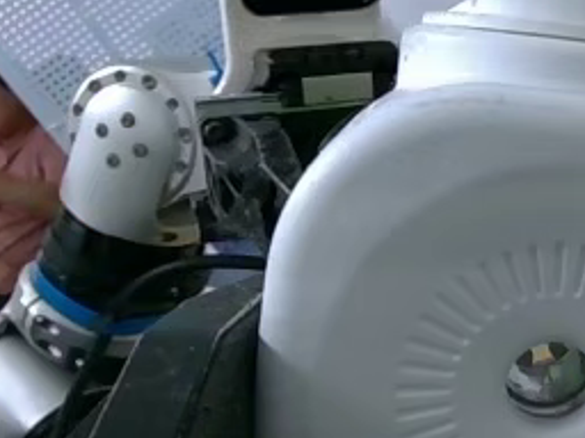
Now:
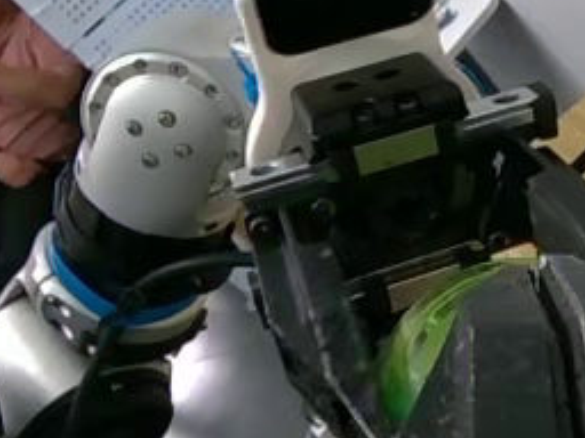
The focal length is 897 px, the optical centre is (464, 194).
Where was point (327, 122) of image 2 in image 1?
moved
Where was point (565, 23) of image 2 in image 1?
hidden
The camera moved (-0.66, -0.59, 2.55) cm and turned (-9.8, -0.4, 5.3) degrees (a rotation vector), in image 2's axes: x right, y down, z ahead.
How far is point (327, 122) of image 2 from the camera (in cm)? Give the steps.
In image 1: it moved, so can't triangulate
Depth by eye ≈ 19.8 cm
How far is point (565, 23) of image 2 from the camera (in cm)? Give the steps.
In image 1: hidden, so can't triangulate
Depth by eye ≈ 91.6 cm
